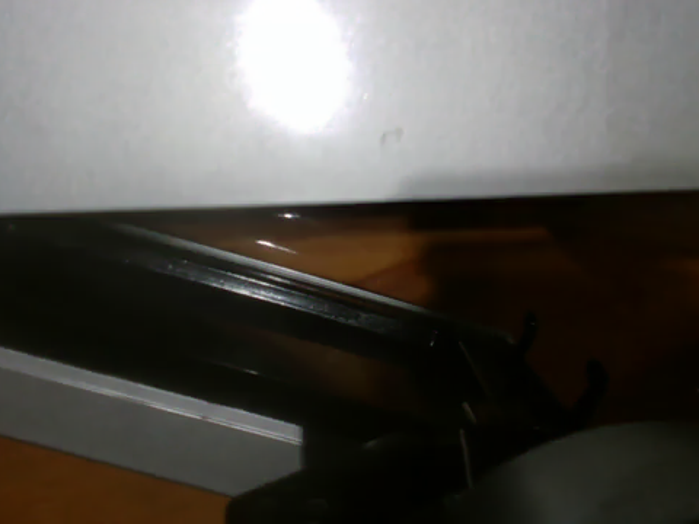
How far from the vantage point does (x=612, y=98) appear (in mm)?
193

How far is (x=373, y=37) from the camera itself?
0.192 metres

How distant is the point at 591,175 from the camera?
19.8cm

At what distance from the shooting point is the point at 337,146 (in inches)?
7.82

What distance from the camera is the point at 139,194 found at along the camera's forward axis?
0.203 metres

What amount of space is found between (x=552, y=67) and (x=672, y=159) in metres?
0.046

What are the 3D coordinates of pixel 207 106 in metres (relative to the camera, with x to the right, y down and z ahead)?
(-0.042, -0.046, 0.198)

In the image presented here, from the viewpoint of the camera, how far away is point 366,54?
0.193 meters

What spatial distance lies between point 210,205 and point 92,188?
36 millimetres

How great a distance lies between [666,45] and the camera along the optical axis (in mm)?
190

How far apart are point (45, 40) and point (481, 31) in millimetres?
126

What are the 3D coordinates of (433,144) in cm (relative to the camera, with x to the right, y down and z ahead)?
(2.5, -3.5, 19.8)

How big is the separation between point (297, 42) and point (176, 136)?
1.79 inches

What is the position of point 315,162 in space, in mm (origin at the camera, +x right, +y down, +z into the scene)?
(-10, -30, 200)

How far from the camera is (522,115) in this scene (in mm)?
195

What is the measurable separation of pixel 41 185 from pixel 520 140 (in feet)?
0.477

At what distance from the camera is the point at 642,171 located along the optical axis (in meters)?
0.197

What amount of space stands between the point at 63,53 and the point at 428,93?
0.107 metres
